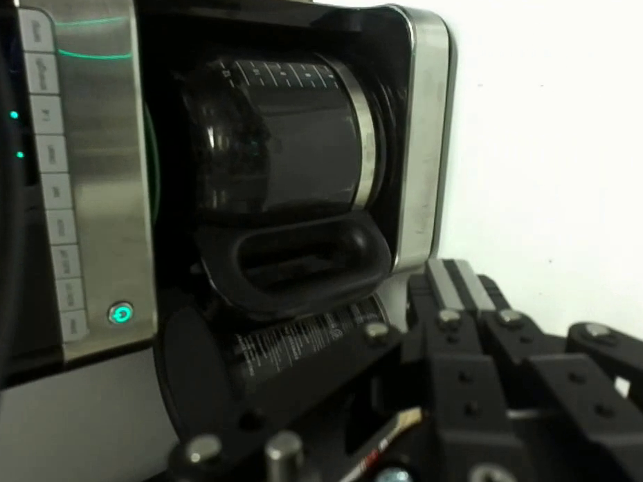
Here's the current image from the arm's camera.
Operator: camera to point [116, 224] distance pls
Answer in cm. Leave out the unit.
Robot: 25.4
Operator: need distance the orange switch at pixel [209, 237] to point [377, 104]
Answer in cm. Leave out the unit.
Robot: Not in view
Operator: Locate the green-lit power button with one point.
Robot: [120, 312]
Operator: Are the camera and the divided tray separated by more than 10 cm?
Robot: Can't see any divided tray
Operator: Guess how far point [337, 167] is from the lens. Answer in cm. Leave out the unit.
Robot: 33.4
